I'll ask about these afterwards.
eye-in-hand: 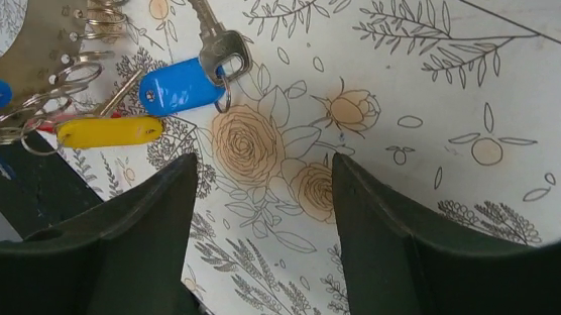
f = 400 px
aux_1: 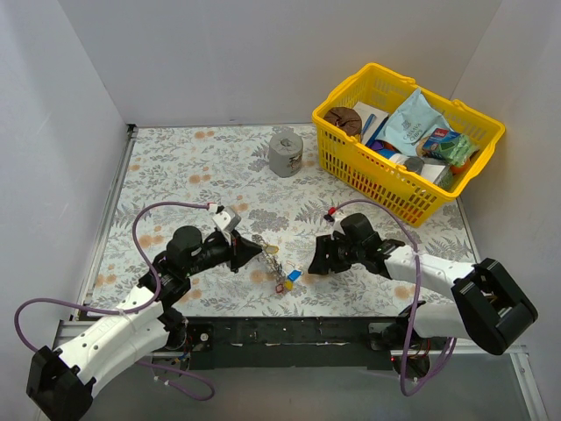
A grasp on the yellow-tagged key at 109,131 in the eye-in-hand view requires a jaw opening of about 0.014 metres.
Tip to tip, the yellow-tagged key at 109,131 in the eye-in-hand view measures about 0.049 metres.
